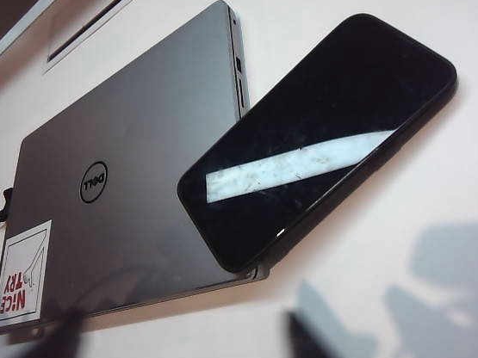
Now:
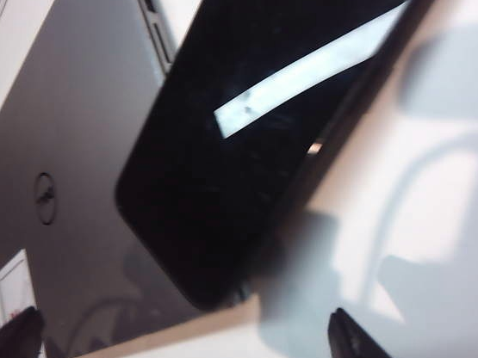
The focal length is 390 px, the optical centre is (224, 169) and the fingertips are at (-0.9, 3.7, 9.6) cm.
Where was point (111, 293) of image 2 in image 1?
[137, 262]
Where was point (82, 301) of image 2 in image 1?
[103, 267]
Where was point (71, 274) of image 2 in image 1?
[99, 245]
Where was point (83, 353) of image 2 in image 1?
[88, 312]
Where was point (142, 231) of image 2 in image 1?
[194, 212]
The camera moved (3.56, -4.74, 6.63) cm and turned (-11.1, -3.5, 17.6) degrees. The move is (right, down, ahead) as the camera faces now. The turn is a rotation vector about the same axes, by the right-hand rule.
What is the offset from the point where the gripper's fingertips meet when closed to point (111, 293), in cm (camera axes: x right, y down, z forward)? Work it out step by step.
Same point in image 1: (137, 262)
Lens distortion: small
Corrected for the turn = (137, 262) rotated by (11.1, 3.5, -17.6) degrees = (183, 203)
Disparity in y = 203 - 293 = -90 px
Pixels from centre = 203 - 169 = 34 px
Depth = (focal length * move down - pixels from centre * move ahead) / disparity = (390 * (-4.74) - 34 * 6.63) / (-90) = (-1848.6 - 225.42) / (-90) = -2074.02 / (-90) = 23.0 cm
Right of the camera = (x - centre x) * depth / focal length = (111 - 224) * 23.0 / 390 = -6.7 cm
Down from the camera = (y - centre y) * depth / focal length = (293 - 169) * 23.0 / 390 = 7.3 cm
Offset = (right, down, depth) - fingertips = (-6.7, 7.3, 23.0) - (-0.9, 3.7, 9.6) = (-5.8, 3.6, 13.4) cm
If I closed now, would that point be between the fingertips? no
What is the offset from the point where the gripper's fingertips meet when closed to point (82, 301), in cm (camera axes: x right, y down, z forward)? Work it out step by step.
Same point in image 1: (103, 267)
Lens distortion: small
Corrected for the turn = (103, 267) rotated by (11.1, 3.5, -17.6) degrees = (154, 216)
Disparity in y = 216 - 301 = -85 px
Pixels from centre = 216 - 169 = 47 px
Depth = (focal length * move down - pixels from centre * move ahead) / disparity = (390 * (-4.74) - 47 * 6.63) / (-85) = (-1848.6 - 311.61) / (-85) = -2160.21 / (-85) = 25.4 cm
Right of the camera = (x - centre x) * depth / focal length = (82 - 224) * 25.4 / 390 = -9.2 cm
Down from the camera = (y - centre y) * depth / focal length = (301 - 169) * 25.4 / 390 = 8.6 cm
Offset = (right, down, depth) - fingertips = (-9.2, 8.6, 25.4) - (-0.9, 3.7, 9.6) = (-8.3, 4.9, 15.8) cm
If I closed now, would that point be between the fingertips? no
